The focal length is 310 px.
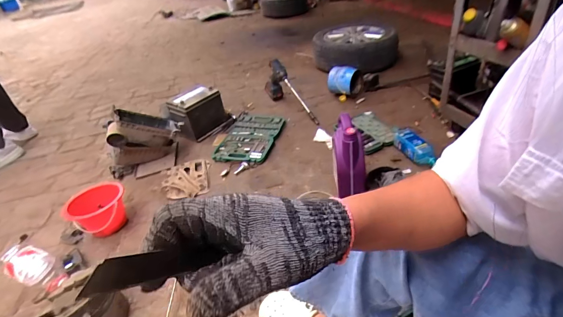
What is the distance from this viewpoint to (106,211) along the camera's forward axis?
1061mm

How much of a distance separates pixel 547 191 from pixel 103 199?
46.75 inches

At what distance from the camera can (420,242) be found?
319 mm

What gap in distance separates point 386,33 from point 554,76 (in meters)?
1.985

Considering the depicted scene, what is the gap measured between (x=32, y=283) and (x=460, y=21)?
5.289 ft

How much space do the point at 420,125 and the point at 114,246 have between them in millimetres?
1312

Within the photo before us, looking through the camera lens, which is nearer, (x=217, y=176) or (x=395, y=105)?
(x=217, y=176)

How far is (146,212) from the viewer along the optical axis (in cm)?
110.6

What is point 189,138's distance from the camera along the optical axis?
1.421 m

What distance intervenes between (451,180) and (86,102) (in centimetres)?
206.8

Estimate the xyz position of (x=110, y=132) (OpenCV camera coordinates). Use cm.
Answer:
(-63.5, -9.8, 122.7)

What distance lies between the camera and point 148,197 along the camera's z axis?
118.8 cm

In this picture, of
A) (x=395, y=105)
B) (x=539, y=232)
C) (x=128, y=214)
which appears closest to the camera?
(x=539, y=232)

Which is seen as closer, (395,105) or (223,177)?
(223,177)

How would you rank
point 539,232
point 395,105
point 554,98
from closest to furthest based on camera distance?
point 554,98, point 539,232, point 395,105

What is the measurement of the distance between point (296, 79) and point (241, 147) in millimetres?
732

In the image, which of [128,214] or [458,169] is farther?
[128,214]

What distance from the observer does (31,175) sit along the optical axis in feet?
4.641

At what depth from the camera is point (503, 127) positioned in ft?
0.893

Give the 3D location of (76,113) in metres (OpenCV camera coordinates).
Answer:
(-1.130, -0.253, 1.836)

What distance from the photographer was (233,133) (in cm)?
146.8

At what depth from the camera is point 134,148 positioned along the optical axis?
1.293 meters

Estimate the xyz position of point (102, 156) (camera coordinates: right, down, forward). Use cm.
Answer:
(-81.3, -0.9, 150.5)
